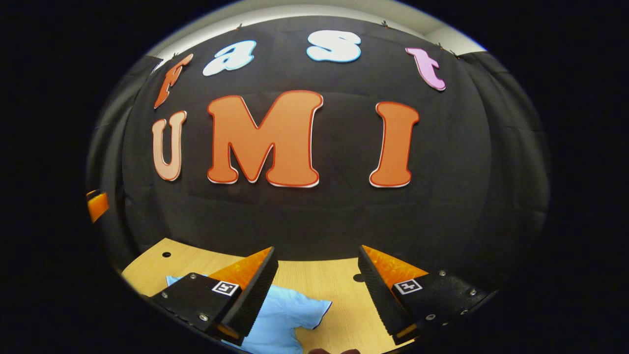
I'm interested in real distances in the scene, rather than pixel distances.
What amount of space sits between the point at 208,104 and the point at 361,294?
82.9 cm

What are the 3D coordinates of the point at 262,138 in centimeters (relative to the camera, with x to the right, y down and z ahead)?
(-14.1, -12.7, 38.6)

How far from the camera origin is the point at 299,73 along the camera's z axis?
14.32 inches

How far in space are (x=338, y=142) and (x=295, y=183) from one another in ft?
0.56

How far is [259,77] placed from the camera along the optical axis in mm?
359

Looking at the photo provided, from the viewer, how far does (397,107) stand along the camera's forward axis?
1.274 feet

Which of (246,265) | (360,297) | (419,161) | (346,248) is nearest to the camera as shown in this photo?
(246,265)

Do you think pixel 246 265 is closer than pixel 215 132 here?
Yes

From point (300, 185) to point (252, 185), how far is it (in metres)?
0.14

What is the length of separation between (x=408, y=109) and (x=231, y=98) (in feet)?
1.80

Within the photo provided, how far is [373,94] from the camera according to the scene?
1.259 ft

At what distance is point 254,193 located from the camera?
0.43 m

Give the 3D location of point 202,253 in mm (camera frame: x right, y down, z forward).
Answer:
(-495, 363, 485)

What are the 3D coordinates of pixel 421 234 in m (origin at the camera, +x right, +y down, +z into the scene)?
(0.433, 0.248, 0.504)

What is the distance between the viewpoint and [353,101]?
384mm

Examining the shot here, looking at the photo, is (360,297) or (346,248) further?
(346,248)

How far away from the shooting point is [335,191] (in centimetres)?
43.6

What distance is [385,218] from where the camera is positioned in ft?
1.57

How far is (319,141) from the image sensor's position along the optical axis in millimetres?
399

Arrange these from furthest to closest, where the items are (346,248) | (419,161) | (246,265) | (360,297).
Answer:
(346,248), (419,161), (360,297), (246,265)

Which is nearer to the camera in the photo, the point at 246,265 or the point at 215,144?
the point at 246,265

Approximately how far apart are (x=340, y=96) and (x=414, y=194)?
419mm

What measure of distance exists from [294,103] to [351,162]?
23.7cm
